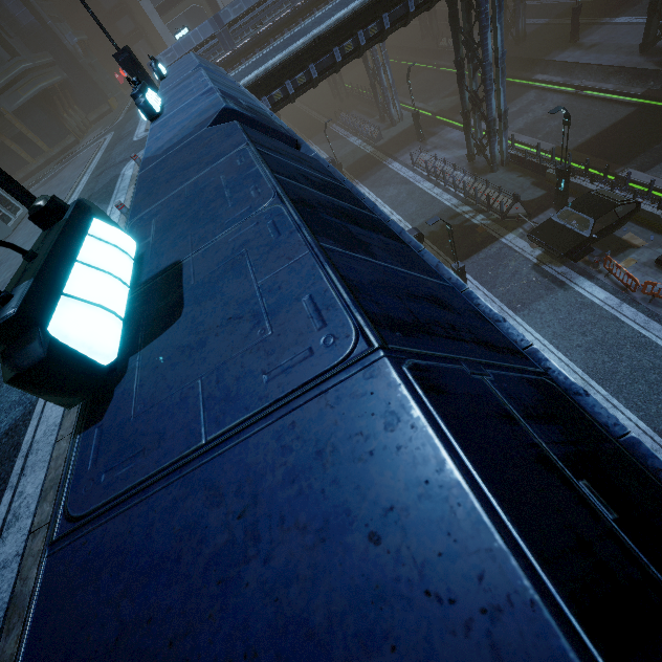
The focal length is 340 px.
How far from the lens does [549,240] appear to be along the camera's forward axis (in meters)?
15.8

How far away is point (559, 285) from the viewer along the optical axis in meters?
16.2

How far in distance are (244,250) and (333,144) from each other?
4129cm

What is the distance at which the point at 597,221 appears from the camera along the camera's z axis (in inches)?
625

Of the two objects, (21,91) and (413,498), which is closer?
(413,498)

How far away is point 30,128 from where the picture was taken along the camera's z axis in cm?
3073

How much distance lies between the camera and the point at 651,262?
593 inches

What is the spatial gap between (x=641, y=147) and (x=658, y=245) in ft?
31.9

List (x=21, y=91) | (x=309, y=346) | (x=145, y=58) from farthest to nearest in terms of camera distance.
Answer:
(x=145, y=58) > (x=21, y=91) > (x=309, y=346)

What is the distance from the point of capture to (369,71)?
32011mm

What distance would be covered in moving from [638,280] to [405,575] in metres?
18.4

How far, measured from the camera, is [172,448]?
1050 millimetres

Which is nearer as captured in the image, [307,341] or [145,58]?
[307,341]

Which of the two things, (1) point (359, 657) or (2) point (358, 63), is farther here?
(2) point (358, 63)

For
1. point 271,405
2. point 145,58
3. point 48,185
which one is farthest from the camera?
point 145,58

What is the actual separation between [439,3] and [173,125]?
69.4 meters

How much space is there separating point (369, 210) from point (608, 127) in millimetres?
30014

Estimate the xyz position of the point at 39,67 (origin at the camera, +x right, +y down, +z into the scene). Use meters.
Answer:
(-27.83, -25.10, 31.94)

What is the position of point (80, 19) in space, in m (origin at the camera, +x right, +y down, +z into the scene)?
(-36.10, -44.78, 48.17)

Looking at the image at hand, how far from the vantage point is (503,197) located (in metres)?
20.3

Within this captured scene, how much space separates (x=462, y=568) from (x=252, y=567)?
17.5 inches

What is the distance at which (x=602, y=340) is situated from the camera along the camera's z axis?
13993mm

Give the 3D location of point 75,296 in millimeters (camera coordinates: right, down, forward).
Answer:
(-1095, -146, 1437)
